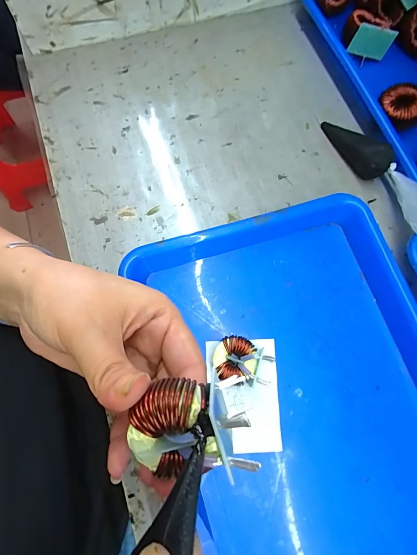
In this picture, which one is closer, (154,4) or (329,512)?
(329,512)

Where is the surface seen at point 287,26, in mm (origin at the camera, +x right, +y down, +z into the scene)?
(105, -331, 399)

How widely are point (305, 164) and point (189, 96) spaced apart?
160 millimetres

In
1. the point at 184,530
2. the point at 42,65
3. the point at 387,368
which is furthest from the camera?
the point at 42,65

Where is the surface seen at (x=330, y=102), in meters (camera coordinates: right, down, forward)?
(0.150, -0.216, 0.373)

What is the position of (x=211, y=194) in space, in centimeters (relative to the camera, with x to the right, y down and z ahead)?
(0.3, -9.1, 32.9)

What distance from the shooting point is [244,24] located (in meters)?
0.40

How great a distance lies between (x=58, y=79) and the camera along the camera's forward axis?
36.3cm

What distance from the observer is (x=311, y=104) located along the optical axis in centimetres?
36.9

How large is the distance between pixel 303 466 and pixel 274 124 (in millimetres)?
357

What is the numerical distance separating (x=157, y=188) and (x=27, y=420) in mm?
240

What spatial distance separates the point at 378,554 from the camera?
0.780 feet

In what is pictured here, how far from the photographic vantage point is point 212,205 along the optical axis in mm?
325

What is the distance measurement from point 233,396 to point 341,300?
0.14m

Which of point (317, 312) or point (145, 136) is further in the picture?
point (145, 136)

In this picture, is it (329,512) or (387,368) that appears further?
(387,368)

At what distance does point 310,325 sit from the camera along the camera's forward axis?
0.29 m

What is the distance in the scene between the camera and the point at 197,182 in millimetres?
332

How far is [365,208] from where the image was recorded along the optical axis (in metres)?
0.30

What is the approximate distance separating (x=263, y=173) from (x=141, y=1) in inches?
9.90

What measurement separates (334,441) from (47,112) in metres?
0.46

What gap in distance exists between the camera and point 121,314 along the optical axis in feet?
0.53

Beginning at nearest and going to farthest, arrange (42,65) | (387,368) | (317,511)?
(317,511)
(387,368)
(42,65)
